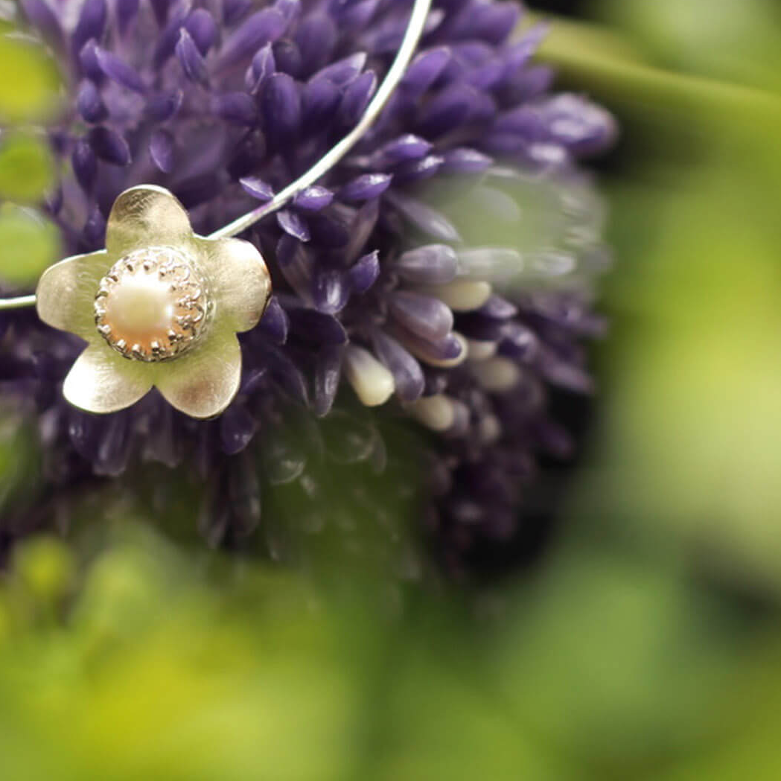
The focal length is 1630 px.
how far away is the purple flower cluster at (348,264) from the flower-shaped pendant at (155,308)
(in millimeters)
15 mm or so.
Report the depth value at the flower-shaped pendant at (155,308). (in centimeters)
About 12.2 cm from the camera.
